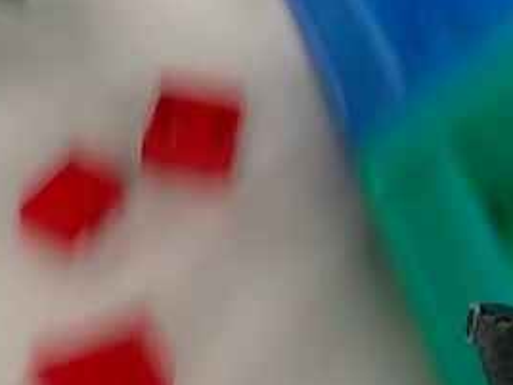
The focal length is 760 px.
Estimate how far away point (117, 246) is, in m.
0.263
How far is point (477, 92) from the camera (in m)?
0.209
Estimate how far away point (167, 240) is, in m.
0.266
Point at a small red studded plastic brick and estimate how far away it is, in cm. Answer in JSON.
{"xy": [69, 203], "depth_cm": 24.5}
